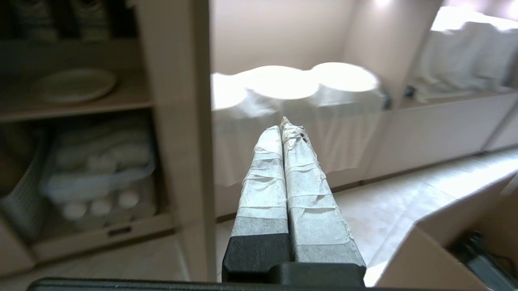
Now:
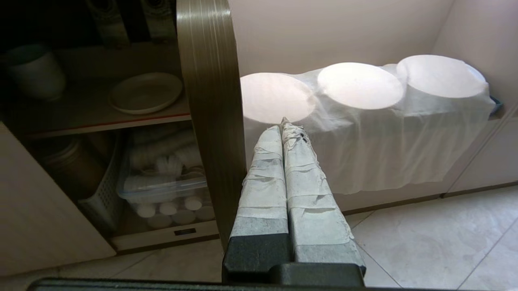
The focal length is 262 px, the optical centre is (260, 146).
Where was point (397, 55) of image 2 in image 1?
[311, 61]
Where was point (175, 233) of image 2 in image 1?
[107, 233]
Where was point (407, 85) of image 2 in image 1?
[319, 83]
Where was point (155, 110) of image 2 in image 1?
[86, 100]
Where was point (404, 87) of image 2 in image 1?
[317, 84]
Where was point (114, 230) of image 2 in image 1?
[35, 238]
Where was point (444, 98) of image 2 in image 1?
[348, 92]
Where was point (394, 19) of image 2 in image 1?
[307, 32]
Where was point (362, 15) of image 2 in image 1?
[281, 27]
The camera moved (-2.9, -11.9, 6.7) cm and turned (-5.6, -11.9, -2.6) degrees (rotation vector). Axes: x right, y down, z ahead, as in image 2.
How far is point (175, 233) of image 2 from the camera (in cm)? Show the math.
Match in image 1: (107, 233)
Lens distortion: small
Without the rotation = (107, 233) rotated by (5.6, 11.9, 2.6) degrees = (173, 194)
Parallax in y = 194 - 233 = -39 px
Pixels from centre = 194 - 146 = 48 px
Depth = (focal length * move down - pixels from centre * move ahead) / parallax = (262 * (-11.9) - 48 * 6.7) / (-39) = (-3117.8 - 321.6) / (-39) = -3439.4 / (-39) = 88.2 cm
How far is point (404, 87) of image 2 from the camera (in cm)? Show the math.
Match in image 1: (317, 84)
Lens distortion: small
Without the rotation = (317, 84) rotated by (5.6, 11.9, 2.6) degrees = (384, 55)
Parallax in y = 55 - 87 = -32 px
Pixels from centre = 55 - 146 = -91 px
Depth = (focal length * move down - pixels from centre * move ahead) / parallax = (262 * (-11.9) - (-91) * 6.7) / (-32) = (-3117.8 - (-609.7)) / (-32) = -2508.1 / (-32) = 78.4 cm
